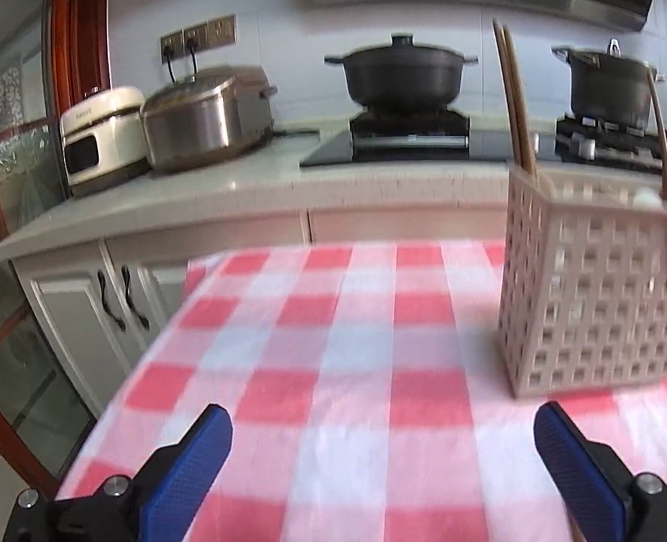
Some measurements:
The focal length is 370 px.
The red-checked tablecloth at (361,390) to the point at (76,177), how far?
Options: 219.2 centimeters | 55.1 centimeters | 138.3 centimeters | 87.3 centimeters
87.3 centimeters
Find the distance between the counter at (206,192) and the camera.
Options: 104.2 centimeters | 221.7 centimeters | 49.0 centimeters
49.0 centimeters
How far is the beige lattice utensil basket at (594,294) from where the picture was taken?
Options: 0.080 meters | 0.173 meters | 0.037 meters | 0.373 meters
0.173 meters
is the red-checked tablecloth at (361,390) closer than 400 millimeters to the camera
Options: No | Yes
Yes
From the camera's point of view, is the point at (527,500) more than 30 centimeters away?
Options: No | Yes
No
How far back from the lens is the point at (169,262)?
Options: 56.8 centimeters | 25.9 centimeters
56.8 centimeters
